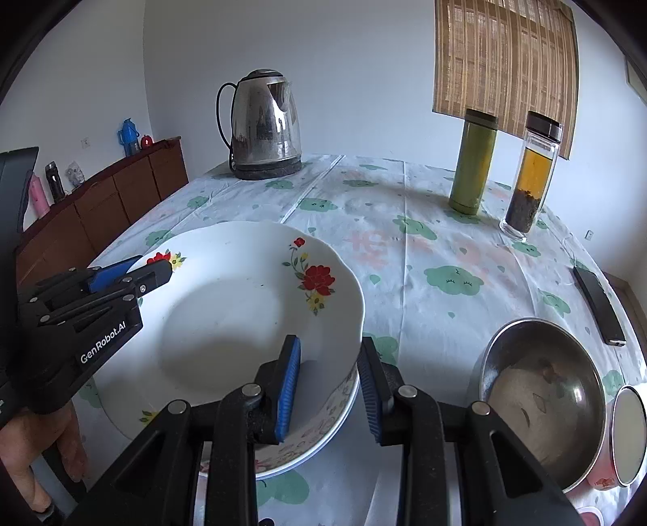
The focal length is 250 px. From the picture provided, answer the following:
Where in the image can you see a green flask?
[473,162]

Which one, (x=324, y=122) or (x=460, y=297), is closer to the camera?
(x=460, y=297)

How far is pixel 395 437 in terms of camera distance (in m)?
0.063

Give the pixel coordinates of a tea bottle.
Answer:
(534, 170)

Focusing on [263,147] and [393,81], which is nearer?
[263,147]

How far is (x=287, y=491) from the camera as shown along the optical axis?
110 millimetres

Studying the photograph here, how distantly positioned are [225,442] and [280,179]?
500mm

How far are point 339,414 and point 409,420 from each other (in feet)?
0.122

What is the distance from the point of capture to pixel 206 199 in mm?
422

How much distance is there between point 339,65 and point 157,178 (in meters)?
1.723

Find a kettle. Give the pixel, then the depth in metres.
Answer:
(265, 126), 0.436 metres

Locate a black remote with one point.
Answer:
(599,304)

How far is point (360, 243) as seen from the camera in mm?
300

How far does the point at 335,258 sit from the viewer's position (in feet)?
0.513

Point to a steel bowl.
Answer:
[542,401]

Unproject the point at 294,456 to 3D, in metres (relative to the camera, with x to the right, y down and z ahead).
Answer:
(-0.012, 0.071, 0.080)

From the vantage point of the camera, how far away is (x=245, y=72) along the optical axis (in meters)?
1.300

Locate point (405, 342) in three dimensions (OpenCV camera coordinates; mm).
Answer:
(66, 54, 195)

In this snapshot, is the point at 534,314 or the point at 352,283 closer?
the point at 352,283

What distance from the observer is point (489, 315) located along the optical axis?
0.698 ft

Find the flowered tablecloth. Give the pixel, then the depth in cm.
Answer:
(425,251), 28.9 cm

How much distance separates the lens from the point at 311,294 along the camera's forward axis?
157 millimetres

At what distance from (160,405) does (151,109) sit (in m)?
2.830
